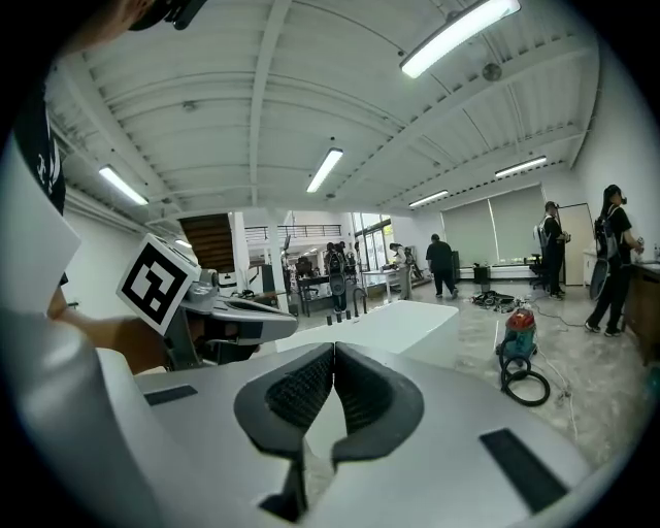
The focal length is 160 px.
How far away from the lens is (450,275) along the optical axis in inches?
125.71

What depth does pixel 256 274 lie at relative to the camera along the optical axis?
12.551 feet

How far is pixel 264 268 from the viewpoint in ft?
12.58

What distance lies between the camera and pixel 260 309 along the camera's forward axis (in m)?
0.20
